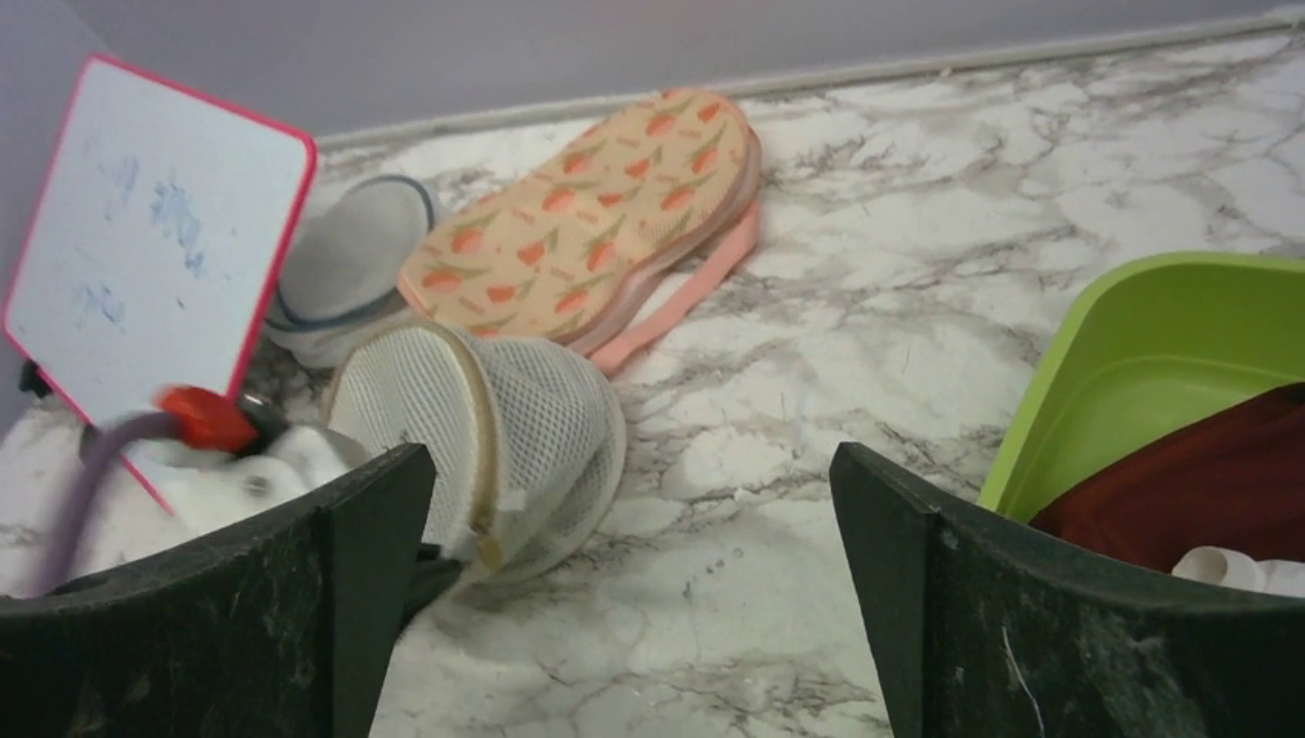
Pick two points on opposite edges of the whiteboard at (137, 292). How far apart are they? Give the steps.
Real span ≈ 29.1 cm
Endpoints: (92, 423), (205, 97)
Span in pixels = sqrt((205 - 92)^2 + (423 - 97)^2) = 345 px
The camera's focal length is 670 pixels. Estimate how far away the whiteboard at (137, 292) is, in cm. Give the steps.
Distance = focal length * real span / span in pixels = 670 * 29.1 / 345 = 56.5 cm
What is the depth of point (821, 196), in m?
0.53
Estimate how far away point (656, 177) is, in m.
0.55
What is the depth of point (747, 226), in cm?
50.4
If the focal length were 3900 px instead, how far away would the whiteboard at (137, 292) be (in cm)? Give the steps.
Distance = focal length * real span / span in pixels = 3900 * 29.1 / 345 = 329.0 cm
